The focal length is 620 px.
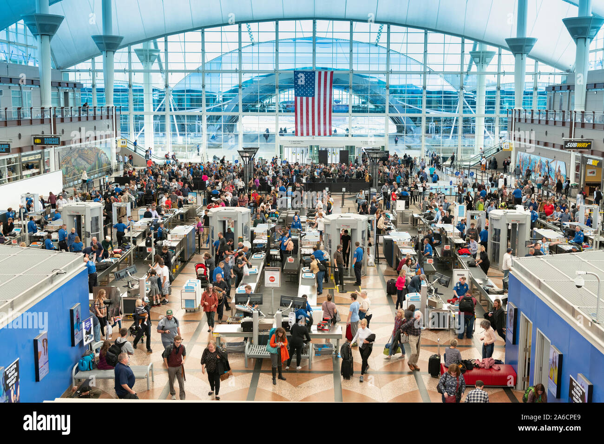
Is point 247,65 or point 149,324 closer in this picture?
point 149,324

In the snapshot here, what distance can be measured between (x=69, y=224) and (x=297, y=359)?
1151 centimetres

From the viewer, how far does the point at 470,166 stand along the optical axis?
4609 cm

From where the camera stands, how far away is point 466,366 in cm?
968

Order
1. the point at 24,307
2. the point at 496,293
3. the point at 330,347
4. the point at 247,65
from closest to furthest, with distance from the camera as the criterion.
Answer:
the point at 24,307 → the point at 330,347 → the point at 496,293 → the point at 247,65

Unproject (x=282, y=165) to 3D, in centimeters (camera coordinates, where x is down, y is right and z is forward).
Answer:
(-349, -122, 3856)

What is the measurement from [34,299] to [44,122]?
80.8 ft

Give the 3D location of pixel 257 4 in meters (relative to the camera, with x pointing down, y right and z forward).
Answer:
(-16.20, -3.31, 46.47)

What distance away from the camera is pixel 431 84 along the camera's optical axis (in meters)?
48.5

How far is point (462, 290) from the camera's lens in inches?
506

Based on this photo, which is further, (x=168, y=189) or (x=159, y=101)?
(x=159, y=101)

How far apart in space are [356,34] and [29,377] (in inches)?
1713

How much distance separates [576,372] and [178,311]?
8.85 metres

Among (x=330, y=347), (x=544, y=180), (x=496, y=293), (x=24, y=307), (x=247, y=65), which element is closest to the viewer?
(x=24, y=307)

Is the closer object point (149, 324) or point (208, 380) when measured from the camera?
point (208, 380)

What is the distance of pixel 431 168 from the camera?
38.9 metres

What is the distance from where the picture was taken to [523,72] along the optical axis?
41.2 m

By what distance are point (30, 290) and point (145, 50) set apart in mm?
42718

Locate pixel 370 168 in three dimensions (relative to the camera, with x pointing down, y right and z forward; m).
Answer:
(-3.21, 4.07, 37.25)

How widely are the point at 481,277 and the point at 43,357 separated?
10.2 m

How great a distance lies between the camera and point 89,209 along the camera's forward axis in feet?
63.1

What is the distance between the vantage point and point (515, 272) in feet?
33.8

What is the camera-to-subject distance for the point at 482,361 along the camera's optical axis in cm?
1000
